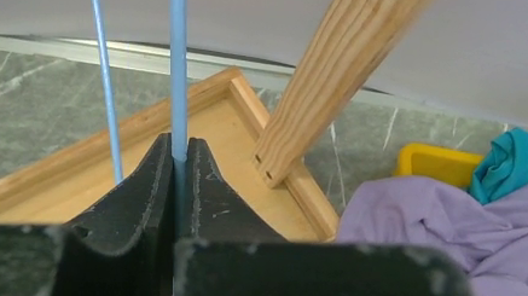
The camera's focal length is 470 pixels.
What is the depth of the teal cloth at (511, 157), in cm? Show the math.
True size ~ 5.9 cm
Endpoints: (500, 135), (526, 184)
Size in the image = sqrt((526 - 500)**2 + (184 - 135)**2) = 55 px
Distance = focal length * true size / size in the image = 470 * 5.9 / 55 = 50.4 cm
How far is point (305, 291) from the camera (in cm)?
3.1
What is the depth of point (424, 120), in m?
0.619
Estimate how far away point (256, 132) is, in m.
0.562
